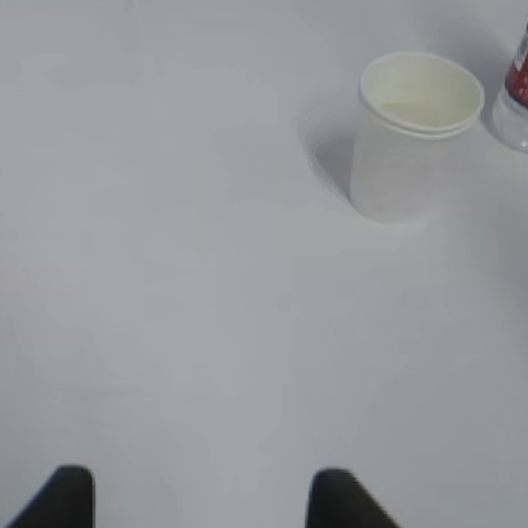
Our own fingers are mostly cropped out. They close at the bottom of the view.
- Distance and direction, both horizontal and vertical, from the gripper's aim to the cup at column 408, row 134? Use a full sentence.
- Along its own axes, the gripper should go toward the cup at column 408, row 134 by 11.5 cm right and 1.0 cm up.
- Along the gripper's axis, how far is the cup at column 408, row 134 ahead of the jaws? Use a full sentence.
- The forward distance from the fingertips along the approach axis to the cup at column 408, row 134 is 32.5 cm.
